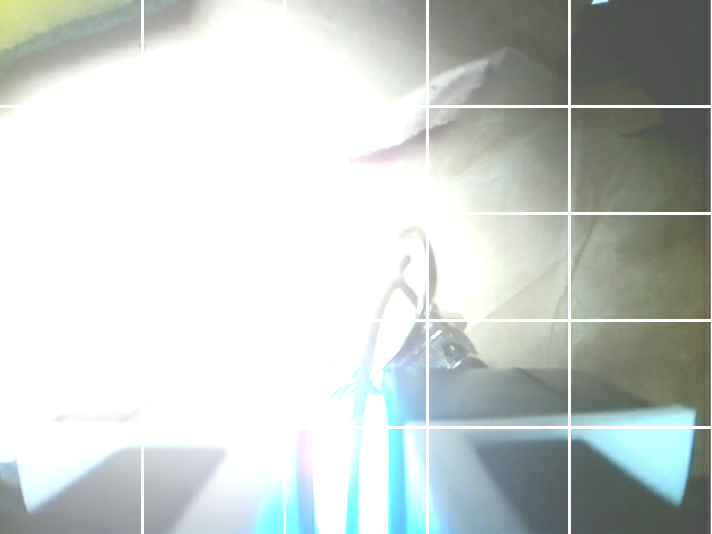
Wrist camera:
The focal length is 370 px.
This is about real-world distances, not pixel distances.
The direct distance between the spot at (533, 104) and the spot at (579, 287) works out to 3.9 cm.
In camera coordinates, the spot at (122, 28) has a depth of 6.5 cm.
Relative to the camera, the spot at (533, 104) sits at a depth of 7.2 cm.
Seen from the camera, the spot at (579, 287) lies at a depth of 7.4 cm.
